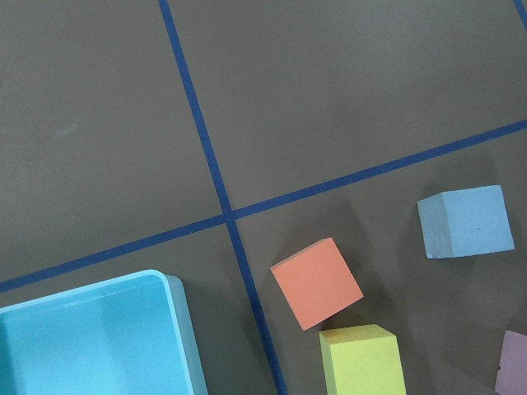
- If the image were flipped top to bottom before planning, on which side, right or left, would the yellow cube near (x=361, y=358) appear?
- Right
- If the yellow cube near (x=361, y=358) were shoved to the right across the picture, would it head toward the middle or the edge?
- The edge
